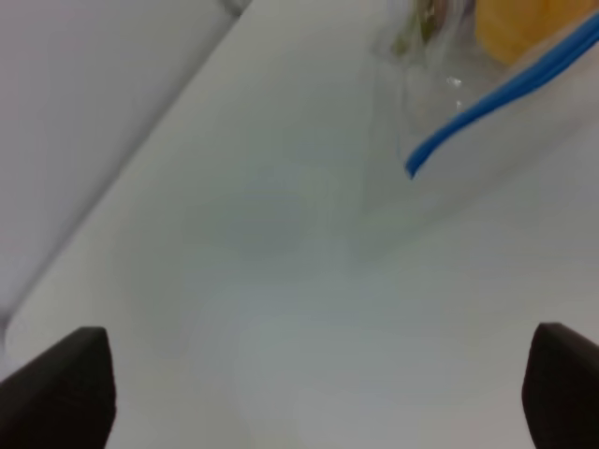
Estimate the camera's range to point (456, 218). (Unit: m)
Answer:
In this image, the depth of point (456, 218) is roughly 0.416 metres.
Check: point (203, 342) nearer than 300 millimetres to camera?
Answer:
no
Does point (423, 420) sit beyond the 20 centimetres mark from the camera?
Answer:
yes
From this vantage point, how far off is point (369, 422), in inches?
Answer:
Relative to the camera, point (369, 422) sits at a depth of 16.4 inches.
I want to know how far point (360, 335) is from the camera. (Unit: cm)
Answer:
The camera is separated from point (360, 335) by 43.6 centimetres.
